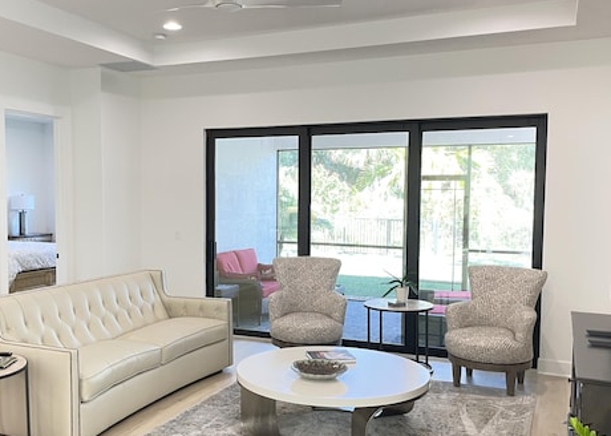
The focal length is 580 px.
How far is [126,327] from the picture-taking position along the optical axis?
457 centimetres

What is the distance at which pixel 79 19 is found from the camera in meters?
4.88

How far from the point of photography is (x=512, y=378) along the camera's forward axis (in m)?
4.56

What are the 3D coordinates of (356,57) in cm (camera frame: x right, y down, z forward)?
(49, -155, 568)

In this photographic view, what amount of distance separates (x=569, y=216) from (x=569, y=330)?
3.23 feet

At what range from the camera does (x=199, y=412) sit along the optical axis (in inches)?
159

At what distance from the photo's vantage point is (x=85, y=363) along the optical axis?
11.7ft

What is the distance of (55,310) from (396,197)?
3.34 metres

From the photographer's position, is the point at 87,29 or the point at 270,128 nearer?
the point at 87,29

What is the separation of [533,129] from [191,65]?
3.34 meters

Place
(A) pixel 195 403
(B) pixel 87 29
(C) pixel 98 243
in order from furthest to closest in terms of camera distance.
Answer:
(C) pixel 98 243
(B) pixel 87 29
(A) pixel 195 403

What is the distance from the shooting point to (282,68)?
6.06 meters

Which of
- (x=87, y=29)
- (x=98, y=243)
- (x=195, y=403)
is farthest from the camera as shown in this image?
(x=98, y=243)

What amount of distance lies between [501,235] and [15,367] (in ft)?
13.7

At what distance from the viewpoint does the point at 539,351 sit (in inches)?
208

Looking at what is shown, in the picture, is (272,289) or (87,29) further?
(272,289)

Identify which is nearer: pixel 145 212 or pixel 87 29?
pixel 87 29

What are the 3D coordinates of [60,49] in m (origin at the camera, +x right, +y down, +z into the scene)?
(-2.23, -1.53, 5.12)

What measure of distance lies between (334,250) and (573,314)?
8.06ft

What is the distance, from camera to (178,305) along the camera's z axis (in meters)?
5.15

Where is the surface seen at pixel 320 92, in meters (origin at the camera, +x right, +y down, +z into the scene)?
(0.15, -1.27, 5.93)

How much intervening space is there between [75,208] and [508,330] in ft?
14.6

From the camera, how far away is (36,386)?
131 inches
